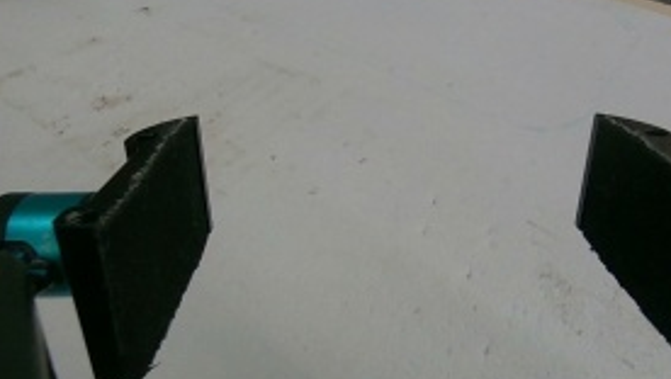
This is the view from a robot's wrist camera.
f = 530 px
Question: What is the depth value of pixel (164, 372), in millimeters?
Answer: 183

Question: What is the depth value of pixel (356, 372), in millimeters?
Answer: 183

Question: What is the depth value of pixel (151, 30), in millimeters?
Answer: 358

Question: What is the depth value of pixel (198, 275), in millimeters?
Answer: 212

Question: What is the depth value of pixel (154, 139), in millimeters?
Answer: 95

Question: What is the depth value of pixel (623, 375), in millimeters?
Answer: 183

